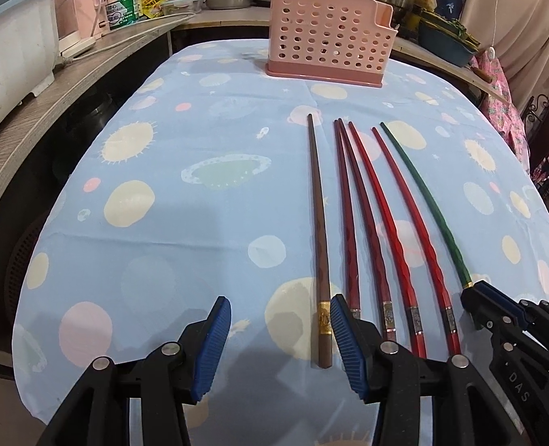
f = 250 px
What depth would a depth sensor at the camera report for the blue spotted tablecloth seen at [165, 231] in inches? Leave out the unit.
7
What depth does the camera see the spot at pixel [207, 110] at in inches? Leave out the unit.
10
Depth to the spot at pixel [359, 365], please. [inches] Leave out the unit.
3
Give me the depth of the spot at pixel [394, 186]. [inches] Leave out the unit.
8
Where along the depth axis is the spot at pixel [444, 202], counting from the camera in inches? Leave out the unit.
8
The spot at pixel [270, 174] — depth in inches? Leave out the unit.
8
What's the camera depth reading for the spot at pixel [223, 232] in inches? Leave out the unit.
7
